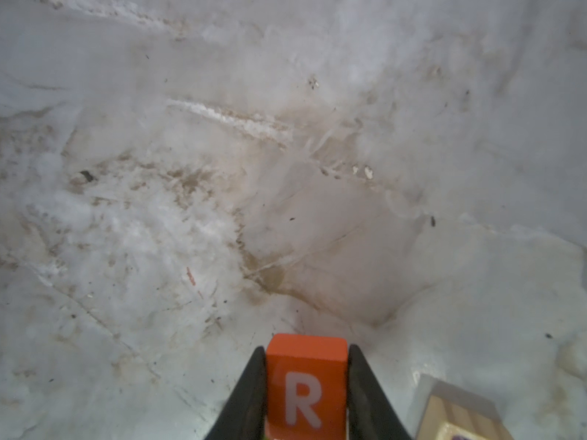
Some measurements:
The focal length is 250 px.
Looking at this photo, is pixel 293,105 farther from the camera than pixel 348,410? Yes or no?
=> Yes
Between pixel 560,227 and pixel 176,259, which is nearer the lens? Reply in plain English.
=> Of pixel 176,259 and pixel 560,227, nearest the camera position is pixel 560,227.
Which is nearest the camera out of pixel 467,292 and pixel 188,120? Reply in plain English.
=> The nearer to the camera, of pixel 467,292 and pixel 188,120, is pixel 467,292.
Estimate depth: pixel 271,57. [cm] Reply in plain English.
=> As far as I can tell, pixel 271,57 is 11.8 cm from the camera.
